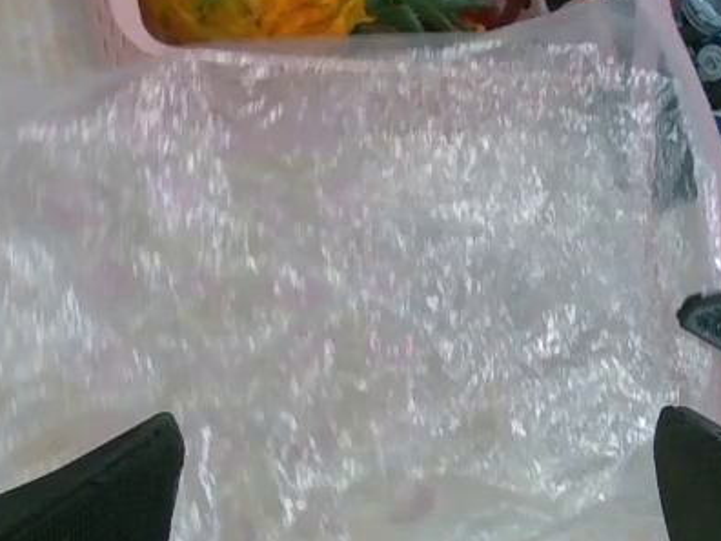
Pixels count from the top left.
> If I'm looking through this camera, how far away is the spot at pixel (204,529) in cm? Number only.
35.1
> Give an estimate of the distance between the spot at pixel (446,354) and the spot at pixel (317,332). In cm, please. Number only.
6.1
> How far does the spot at pixel (2,224) lie from the point of view of this shot in cm? Number only.
35.2
> Please report the distance between the lens and the spot at pixel (162,181). In cm, please. Number only.
36.4
> Find out if the spot at pixel (4,119) is farther than 20 centimeters from the camera
yes
